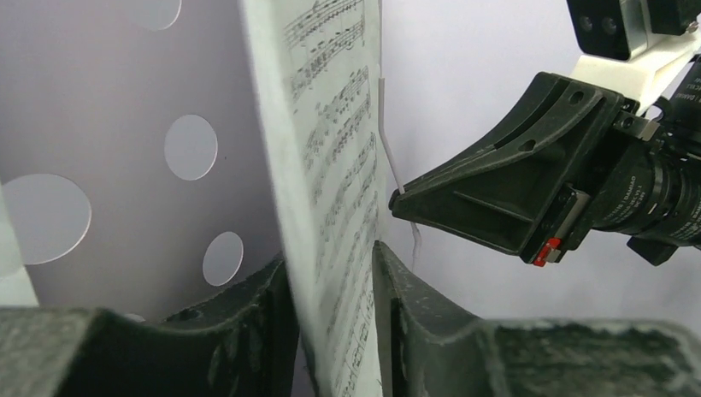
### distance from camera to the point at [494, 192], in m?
0.208 m

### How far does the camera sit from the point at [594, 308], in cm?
71.1 cm

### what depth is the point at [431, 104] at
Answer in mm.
659 mm

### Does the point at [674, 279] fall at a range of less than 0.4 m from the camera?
no

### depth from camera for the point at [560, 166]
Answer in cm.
19.5 cm

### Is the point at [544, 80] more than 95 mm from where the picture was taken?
yes

